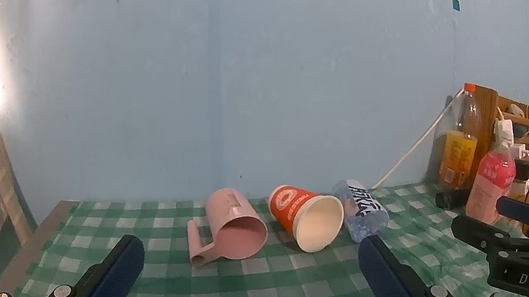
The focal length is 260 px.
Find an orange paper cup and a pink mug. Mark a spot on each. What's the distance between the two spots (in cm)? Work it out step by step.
Orange paper cup: at (313, 218), depth ≈ 36.2 cm
Pink mug: at (238, 229), depth ≈ 36.0 cm
Difference in the image plane ≈ 11.0 cm
Depth difference = 36.2 - 36.0 = 0.2 cm
Total distance = sqrt(difference in the image plane^2 + depth difference^2) = sqrt(11.0^2 + 0.2^2) = 11.0 cm
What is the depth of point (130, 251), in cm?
9.3
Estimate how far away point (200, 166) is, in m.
0.465
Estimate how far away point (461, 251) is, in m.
0.307
